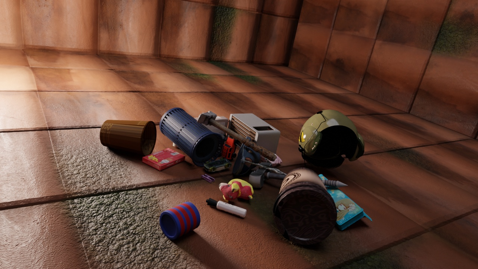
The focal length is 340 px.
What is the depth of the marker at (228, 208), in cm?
102.3
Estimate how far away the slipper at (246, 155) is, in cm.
130.4
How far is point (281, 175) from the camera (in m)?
1.16
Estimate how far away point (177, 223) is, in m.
0.86
